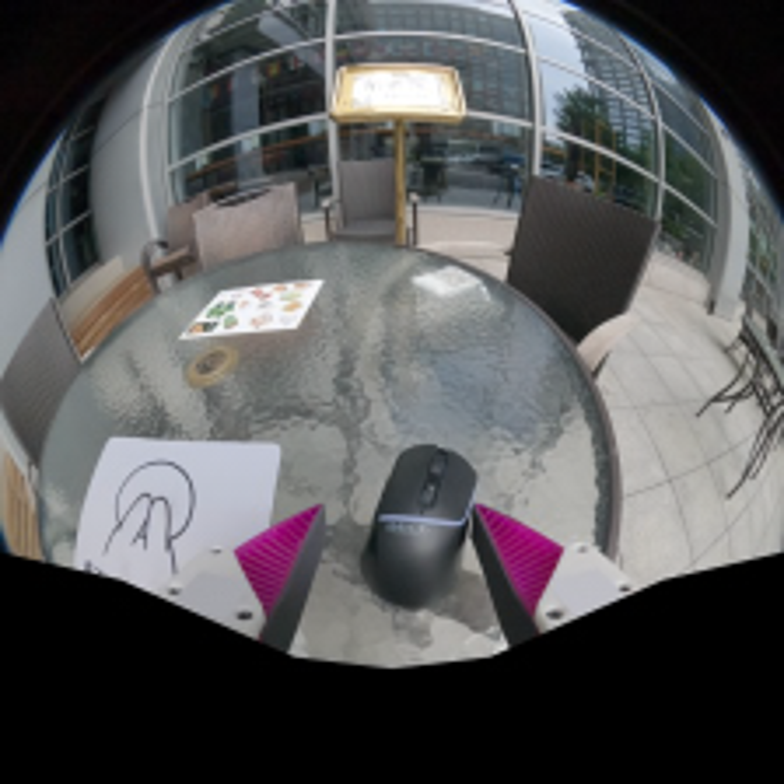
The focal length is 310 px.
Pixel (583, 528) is 0.00 m above the table.
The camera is 0.21 m above the table.
